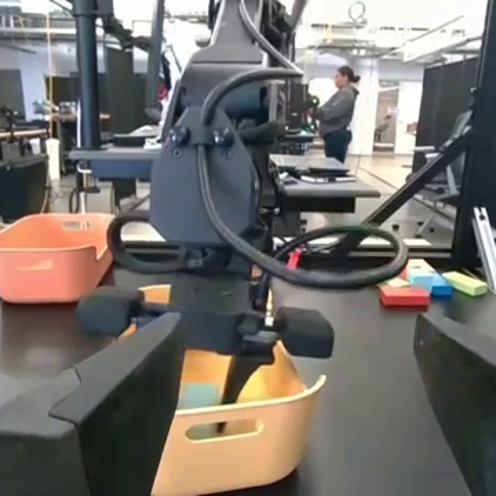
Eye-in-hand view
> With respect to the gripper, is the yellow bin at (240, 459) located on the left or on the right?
left
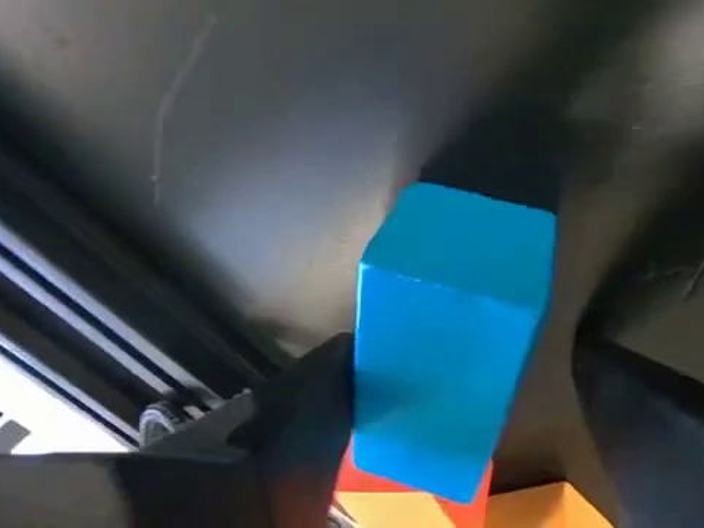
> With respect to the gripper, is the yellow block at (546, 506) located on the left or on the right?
right
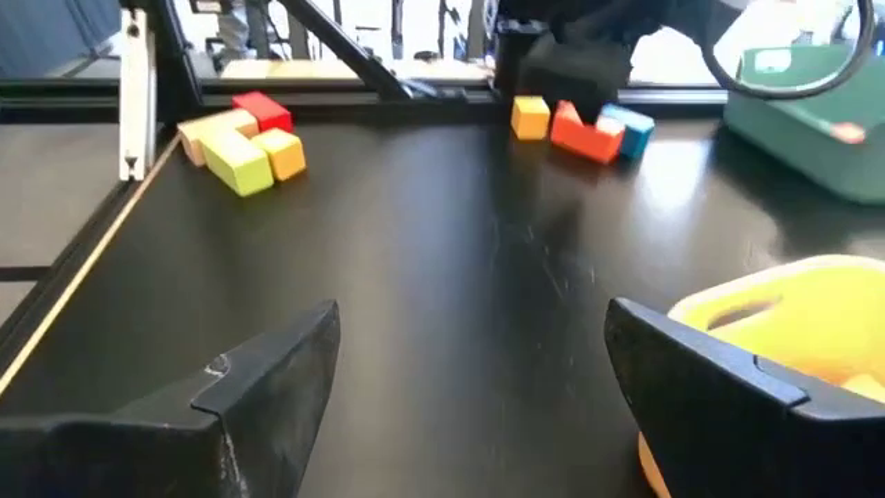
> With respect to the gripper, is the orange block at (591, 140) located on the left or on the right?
right
